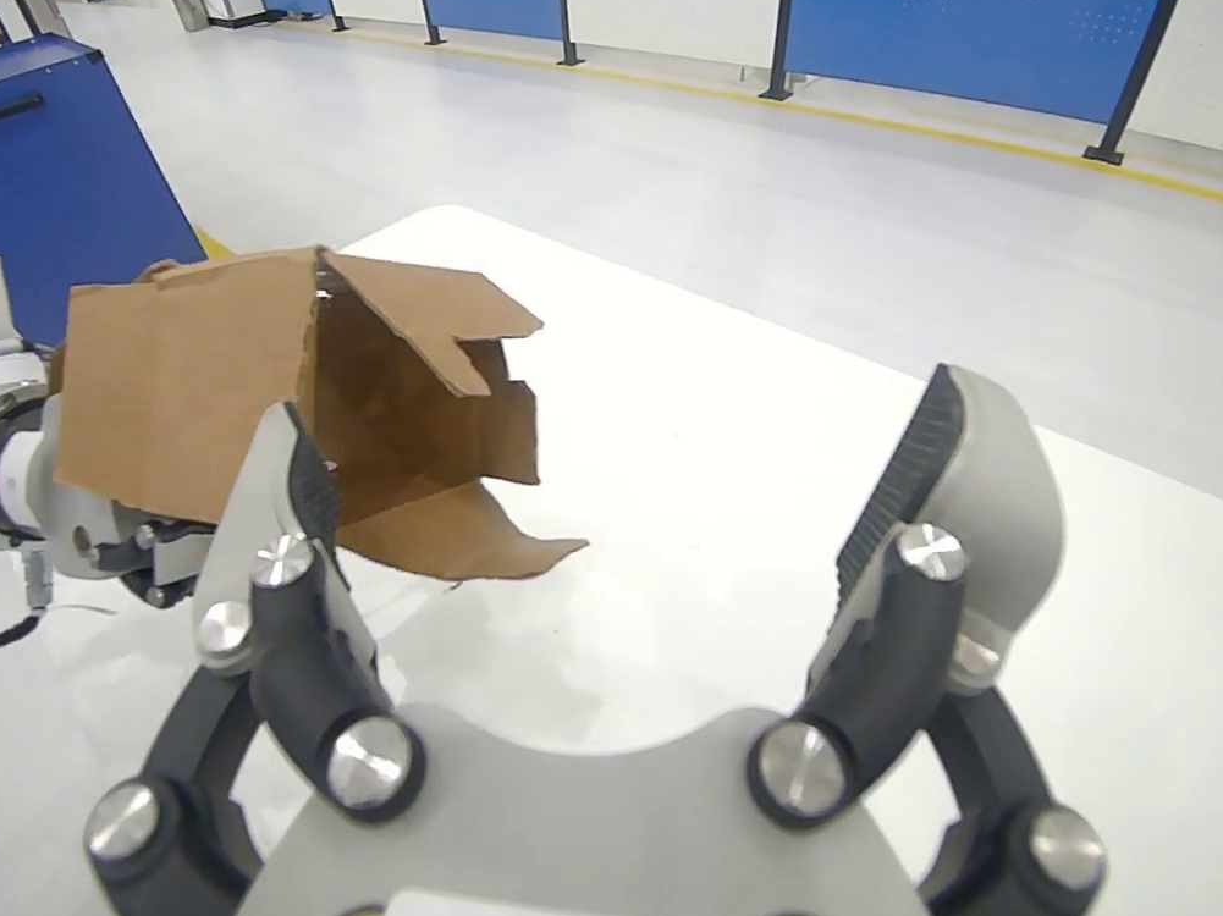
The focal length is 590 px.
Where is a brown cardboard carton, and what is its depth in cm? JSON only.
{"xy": [390, 357], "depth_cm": 21.6}
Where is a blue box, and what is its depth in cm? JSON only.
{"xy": [20, 147], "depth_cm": 103.9}
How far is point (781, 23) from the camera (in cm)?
298.7
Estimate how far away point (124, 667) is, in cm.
36.0
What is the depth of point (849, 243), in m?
2.005
